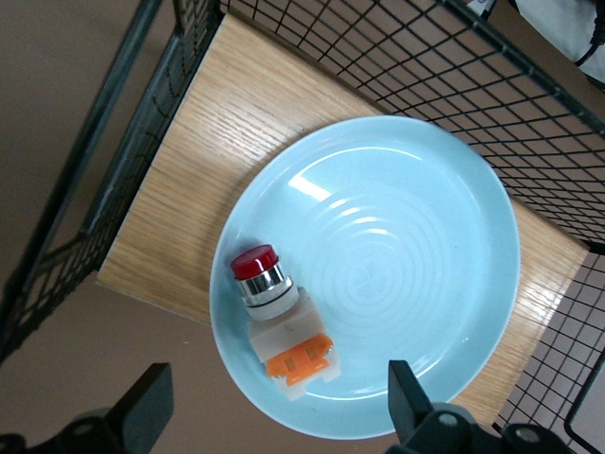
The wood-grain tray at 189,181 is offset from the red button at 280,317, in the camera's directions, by 0.047 m to the left, 0.068 m up and 0.005 m forward.
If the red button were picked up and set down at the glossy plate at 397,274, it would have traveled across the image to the right.
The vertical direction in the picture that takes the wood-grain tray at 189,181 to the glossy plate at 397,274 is down.
